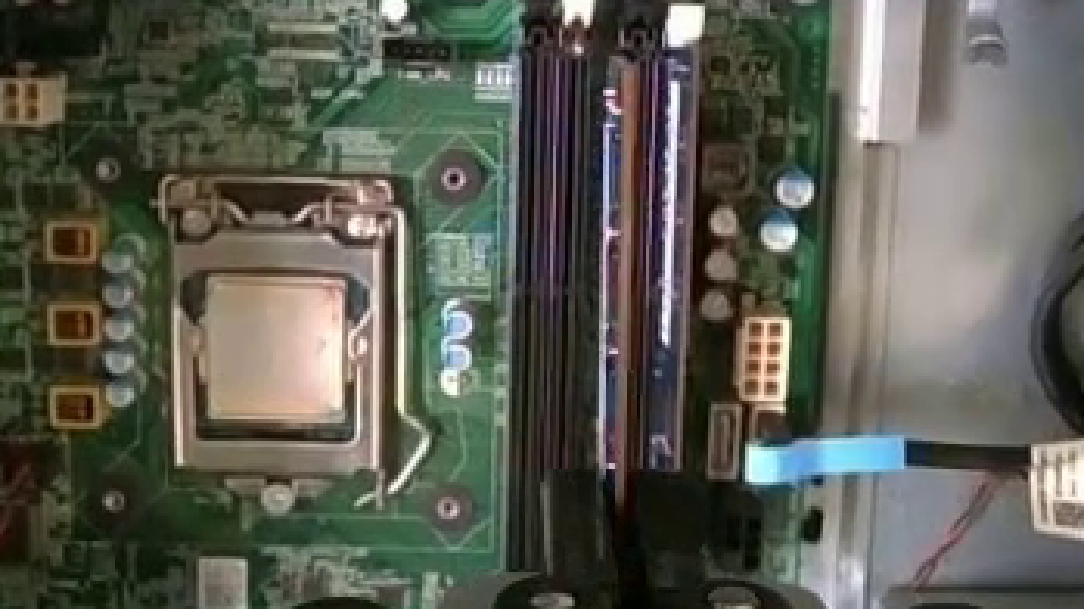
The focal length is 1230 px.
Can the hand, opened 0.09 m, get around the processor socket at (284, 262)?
yep
